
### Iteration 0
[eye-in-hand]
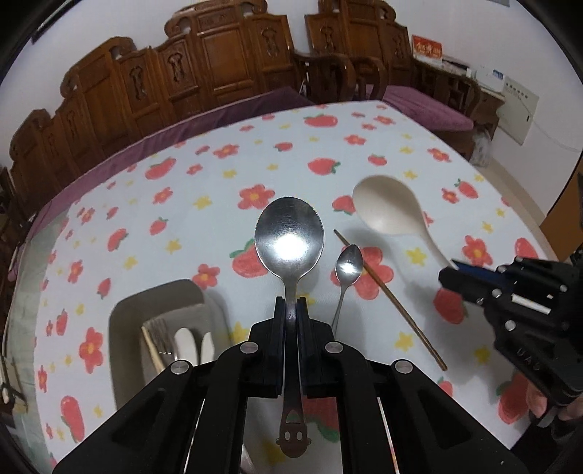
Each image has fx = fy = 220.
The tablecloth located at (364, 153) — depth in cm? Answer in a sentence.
The tablecloth located at (364, 153) sits about 36.8 cm away.
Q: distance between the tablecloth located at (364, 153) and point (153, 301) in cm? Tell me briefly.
~39.8 cm

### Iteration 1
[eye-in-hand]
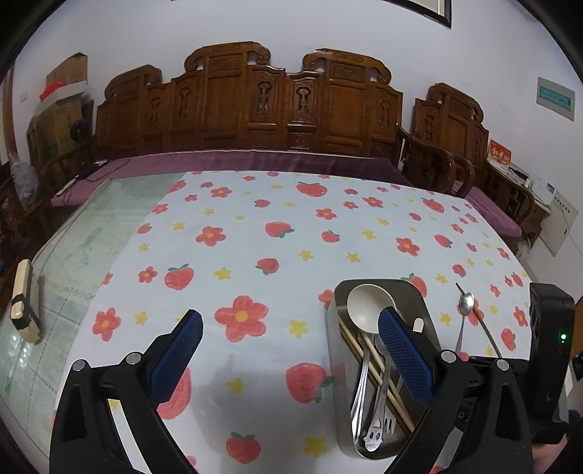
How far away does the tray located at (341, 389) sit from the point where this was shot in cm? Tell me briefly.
Looks like 19.8 cm.
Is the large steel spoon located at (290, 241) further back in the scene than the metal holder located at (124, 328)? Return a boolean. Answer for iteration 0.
False
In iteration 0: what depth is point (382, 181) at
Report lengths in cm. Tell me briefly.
Maybe 16.0 cm.
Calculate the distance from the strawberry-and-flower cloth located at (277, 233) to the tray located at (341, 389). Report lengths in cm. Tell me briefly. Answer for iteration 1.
28.8 cm
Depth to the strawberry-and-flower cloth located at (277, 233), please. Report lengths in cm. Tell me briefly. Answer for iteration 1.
About 41.3 cm.
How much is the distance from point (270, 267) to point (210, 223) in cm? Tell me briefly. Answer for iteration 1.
Around 16.8 cm.
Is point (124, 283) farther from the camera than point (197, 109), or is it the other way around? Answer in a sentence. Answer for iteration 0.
Point (197, 109) is more distant.
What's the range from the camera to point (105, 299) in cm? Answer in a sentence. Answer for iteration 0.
It's roughly 24.3 cm from the lens.
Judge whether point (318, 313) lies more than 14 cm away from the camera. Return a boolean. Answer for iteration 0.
True
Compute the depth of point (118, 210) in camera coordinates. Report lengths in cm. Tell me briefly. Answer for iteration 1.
Around 45.3 cm.
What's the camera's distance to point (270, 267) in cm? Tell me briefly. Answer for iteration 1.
35.0 cm, roughly.
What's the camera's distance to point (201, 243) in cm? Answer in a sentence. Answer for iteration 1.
I'd estimate 38.1 cm.
